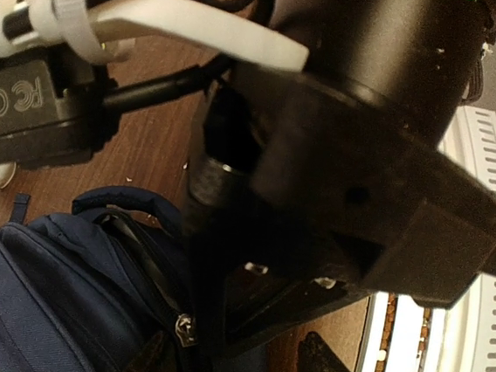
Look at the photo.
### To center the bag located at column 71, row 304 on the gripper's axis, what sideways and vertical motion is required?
It's 9.0 centimetres to the left and 2.4 centimetres down in the gripper's frame.

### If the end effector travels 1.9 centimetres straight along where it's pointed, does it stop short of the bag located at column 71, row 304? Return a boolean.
true

